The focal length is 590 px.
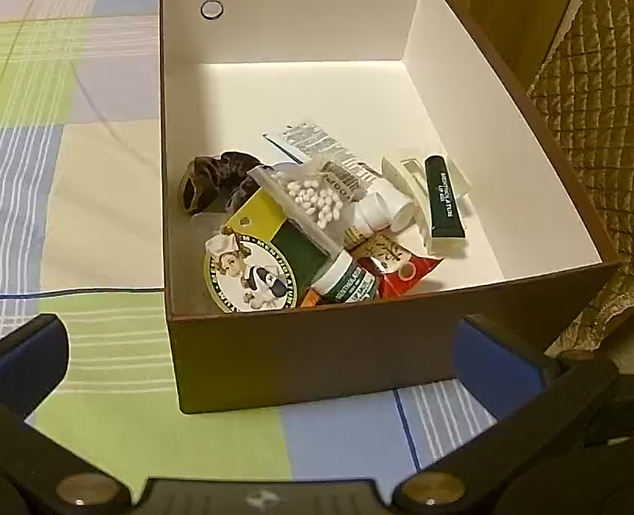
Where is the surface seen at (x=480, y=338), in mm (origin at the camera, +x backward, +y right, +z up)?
(-124, 36, -18)

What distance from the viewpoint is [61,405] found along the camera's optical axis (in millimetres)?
318

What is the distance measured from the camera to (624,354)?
0.849 metres

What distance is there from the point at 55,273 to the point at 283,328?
0.194 metres

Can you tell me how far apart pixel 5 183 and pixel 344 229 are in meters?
0.258

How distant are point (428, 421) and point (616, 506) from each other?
0.994ft

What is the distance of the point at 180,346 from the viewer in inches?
10.09

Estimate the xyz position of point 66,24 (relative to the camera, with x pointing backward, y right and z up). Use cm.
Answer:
(-52.7, -25.4, 23.3)

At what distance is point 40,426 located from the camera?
308 mm

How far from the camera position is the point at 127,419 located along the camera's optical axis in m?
0.322

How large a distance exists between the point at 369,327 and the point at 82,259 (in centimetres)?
21.2

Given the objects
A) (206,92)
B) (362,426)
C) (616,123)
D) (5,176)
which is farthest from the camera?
(616,123)

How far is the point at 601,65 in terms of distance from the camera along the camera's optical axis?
28.62 inches

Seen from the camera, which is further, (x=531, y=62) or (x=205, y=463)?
(x=531, y=62)

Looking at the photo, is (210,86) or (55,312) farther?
(210,86)

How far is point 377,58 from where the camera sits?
1.800ft

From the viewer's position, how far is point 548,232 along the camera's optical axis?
35.9cm

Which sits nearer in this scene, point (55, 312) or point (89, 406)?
point (89, 406)

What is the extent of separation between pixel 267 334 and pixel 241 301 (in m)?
0.076

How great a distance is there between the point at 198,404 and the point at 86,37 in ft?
1.287

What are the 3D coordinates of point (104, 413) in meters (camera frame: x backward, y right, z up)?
(-0.321, -0.121, -0.094)

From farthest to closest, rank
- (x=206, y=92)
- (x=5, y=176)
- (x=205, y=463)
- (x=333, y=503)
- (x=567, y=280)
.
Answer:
(x=206, y=92) → (x=5, y=176) → (x=205, y=463) → (x=567, y=280) → (x=333, y=503)

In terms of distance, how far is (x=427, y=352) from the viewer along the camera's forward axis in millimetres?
317
